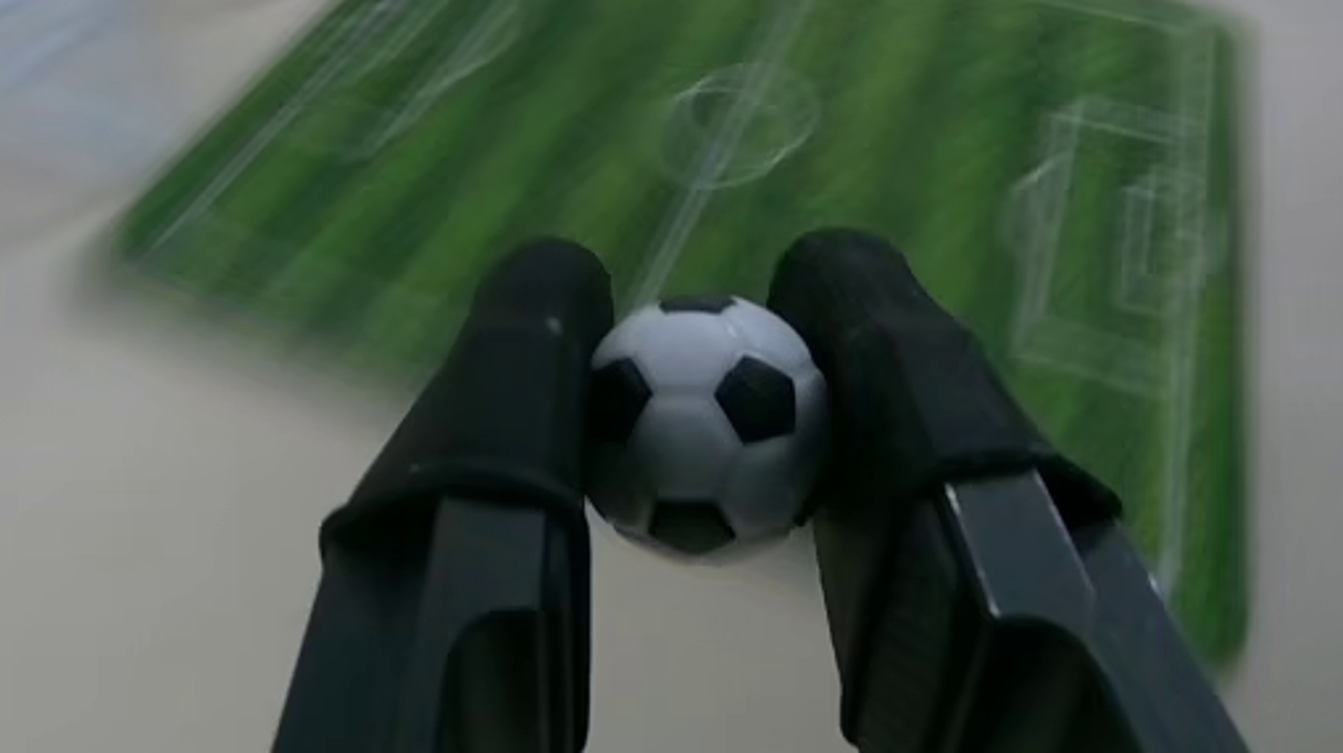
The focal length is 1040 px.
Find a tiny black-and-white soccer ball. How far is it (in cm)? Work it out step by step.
Pixel: (701, 417)
Endpoints: (708, 301), (708, 554)
Size in the image = 554 - 301 = 253 px
Actual size ≈ 2.0 cm
Distance from the camera = focal length · actual size / size in the image = 1040 · 2.0 / 253 = 8.2 cm
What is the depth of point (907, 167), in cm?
24.1
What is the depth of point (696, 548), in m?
0.079
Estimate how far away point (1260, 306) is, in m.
0.208
